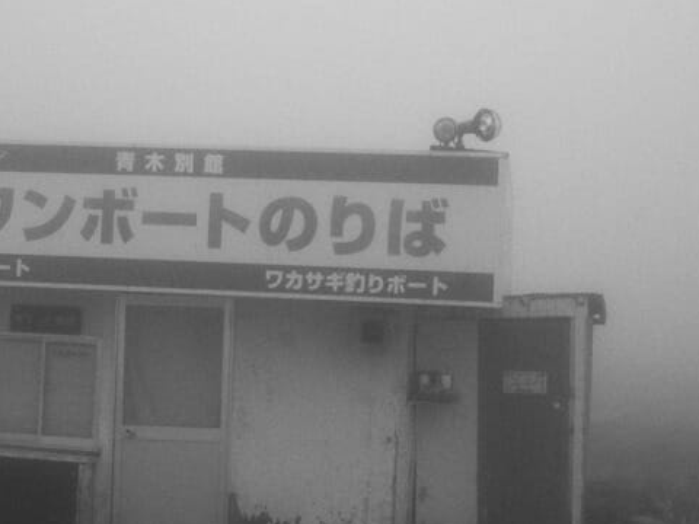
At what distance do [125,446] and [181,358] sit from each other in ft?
2.96

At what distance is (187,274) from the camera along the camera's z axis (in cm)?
818

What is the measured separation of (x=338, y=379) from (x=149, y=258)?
6.29ft

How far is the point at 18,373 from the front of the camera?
29.1ft

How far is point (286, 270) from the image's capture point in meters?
8.16

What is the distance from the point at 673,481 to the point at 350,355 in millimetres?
8917

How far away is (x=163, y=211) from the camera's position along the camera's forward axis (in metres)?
8.25

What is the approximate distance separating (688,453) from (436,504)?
1260 centimetres

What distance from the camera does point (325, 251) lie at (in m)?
8.19

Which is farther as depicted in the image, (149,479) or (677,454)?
(677,454)

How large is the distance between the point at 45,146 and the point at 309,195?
2201 millimetres

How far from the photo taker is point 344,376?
875 cm

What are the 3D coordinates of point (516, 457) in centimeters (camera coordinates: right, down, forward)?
(144, 173, 919)

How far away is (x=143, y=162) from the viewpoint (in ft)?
27.2

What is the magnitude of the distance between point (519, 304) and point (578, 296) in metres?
0.50

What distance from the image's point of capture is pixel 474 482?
30.3ft

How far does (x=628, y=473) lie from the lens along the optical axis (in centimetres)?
1690

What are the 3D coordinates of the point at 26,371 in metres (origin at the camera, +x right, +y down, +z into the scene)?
(-2.88, 0.98, 8.84)

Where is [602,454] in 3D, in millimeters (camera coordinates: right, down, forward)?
(4704, 3677, 20021)

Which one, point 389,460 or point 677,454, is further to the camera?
point 677,454
